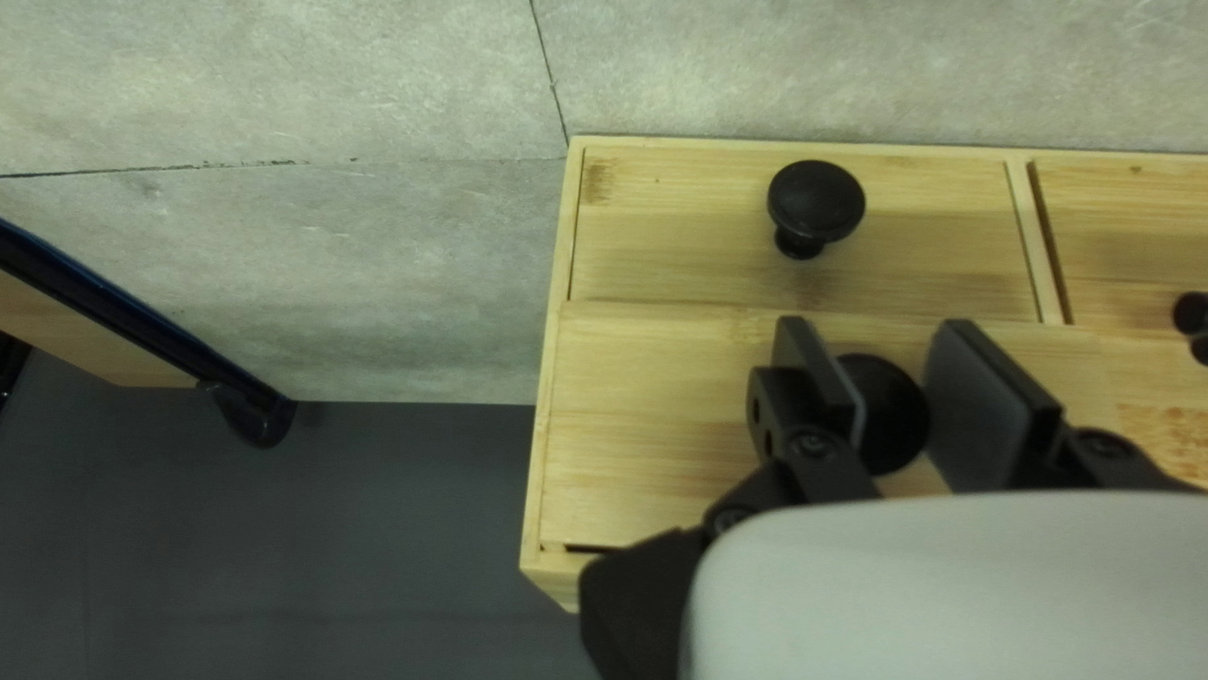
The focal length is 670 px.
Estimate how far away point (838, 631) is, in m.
0.067
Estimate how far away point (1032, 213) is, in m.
0.241
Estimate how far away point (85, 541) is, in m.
0.619
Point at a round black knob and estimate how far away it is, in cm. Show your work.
Position in the image: (888, 412)
Opposite edges: (876, 356), (903, 466)
Apparent size = √((903 - 876)² + (466 - 356)²) = 113 px
Real size ≈ 2.8 cm
Distance = focal length · real size / apparent size = 670 · 2.8 / 113 = 16.6 cm
